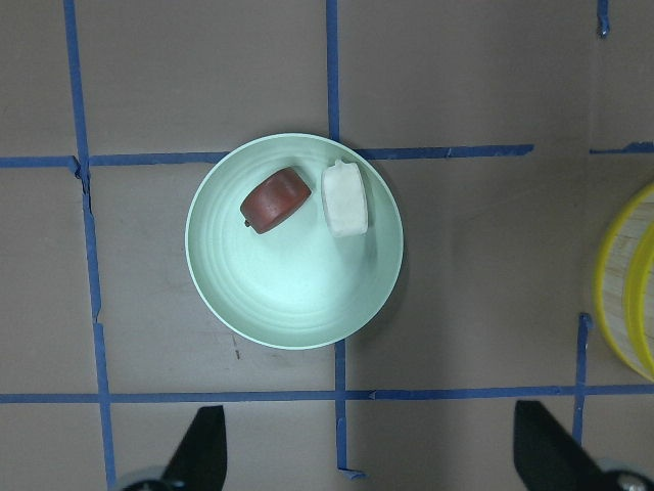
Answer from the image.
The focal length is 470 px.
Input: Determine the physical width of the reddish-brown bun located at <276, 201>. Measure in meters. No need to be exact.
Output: The reddish-brown bun located at <276, 201>: about 0.04 meters.
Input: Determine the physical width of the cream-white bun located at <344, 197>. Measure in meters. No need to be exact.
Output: The cream-white bun located at <344, 197>: about 0.04 meters.
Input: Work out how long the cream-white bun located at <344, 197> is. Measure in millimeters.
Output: Somewhere around 67 millimeters.
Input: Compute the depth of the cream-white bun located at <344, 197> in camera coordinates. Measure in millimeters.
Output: It's 406 millimeters away.
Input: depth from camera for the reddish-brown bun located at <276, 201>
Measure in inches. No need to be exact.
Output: That's 16 inches.
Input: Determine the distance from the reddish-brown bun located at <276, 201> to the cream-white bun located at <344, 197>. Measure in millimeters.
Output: It comes to 59 millimeters.
